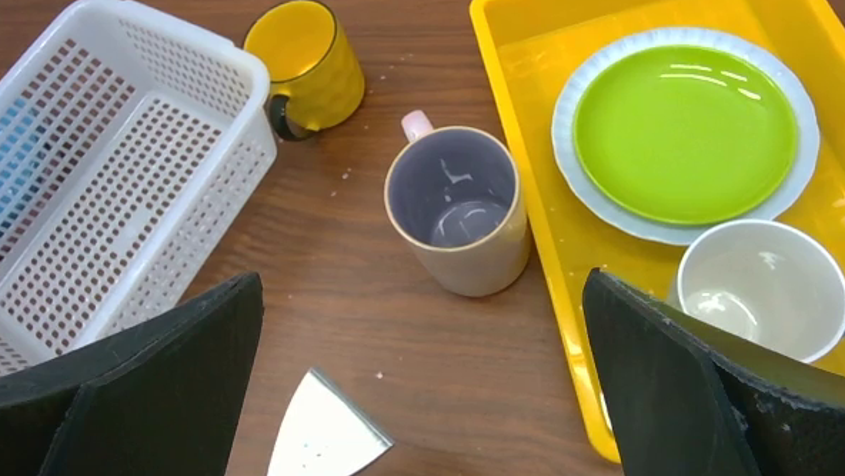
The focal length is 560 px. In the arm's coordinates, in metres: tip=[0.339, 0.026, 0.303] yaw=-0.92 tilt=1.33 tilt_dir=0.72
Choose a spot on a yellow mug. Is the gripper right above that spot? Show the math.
Yellow mug: pixel (299, 39)
Going straight down, the gripper lands at: (520, 407)
Gap right in the image ~ -0.165 m
Gap up in the image ~ 0.300 m
Image right, in the arm's axes = (cos(yaw), sin(yaw)) = (cos(-0.92), sin(-0.92)) = (0.606, -0.796)
Image up, in the arm's axes = (-sin(yaw), cos(yaw)) = (0.796, 0.606)
Move = gap right * image right + gap up * image up = -0.165 * (0.606, -0.796) + 0.300 * (0.796, 0.606) = (0.139, 0.313) m
New position = tip + move = (0.339, 0.026) + (0.139, 0.313) = (0.478, 0.339) m
Length of the move = sqrt(0.139**2 + 0.313**2) = 0.342 m
Lined up (within 0.02 m)? 0.342 >= 0.02, so no
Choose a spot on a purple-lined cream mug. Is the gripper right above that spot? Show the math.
Purple-lined cream mug: pixel (451, 189)
Going straight down, the gripper lands at: (520, 407)
Gap right in the image ~ -0.036 m
Gap up in the image ~ 0.149 m
Image right, in the arm's axes = (cos(yaw), sin(yaw)) = (cos(-0.92), sin(-0.92)) = (0.606, -0.796)
Image up, in the arm's axes = (-sin(yaw), cos(yaw)) = (0.796, 0.606)
Move = gap right * image right + gap up * image up = -0.036 * (0.606, -0.796) + 0.149 * (0.796, 0.606) = (0.097, 0.119) m
New position = tip + move = (0.339, 0.026) + (0.097, 0.119) = (0.436, 0.145) m
Length of the move = sqrt(0.097**2 + 0.119**2) = 0.154 m
Lined up (within 0.02 m)? 0.154 >= 0.02, so no
